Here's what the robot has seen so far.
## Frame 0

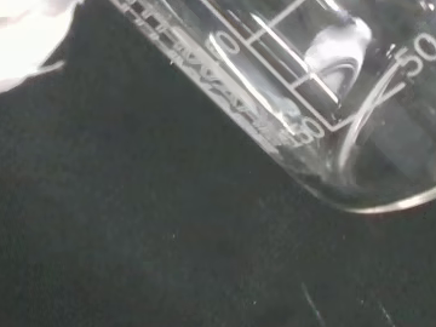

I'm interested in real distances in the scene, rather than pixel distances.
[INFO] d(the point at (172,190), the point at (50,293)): 0.06m
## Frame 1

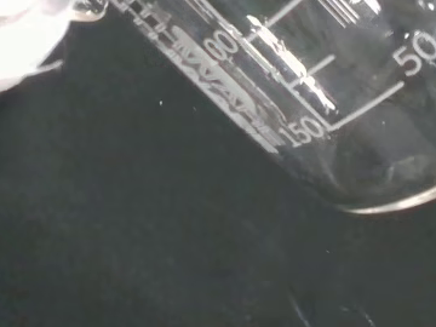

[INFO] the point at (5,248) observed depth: 0.26m
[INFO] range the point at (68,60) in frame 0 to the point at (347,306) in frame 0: 0.14m
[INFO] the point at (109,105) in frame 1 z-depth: 0.29m
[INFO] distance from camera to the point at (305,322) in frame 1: 0.31m
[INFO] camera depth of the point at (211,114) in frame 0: 0.28m
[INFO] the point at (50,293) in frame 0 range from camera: 0.23m
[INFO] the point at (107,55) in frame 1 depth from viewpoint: 0.30m
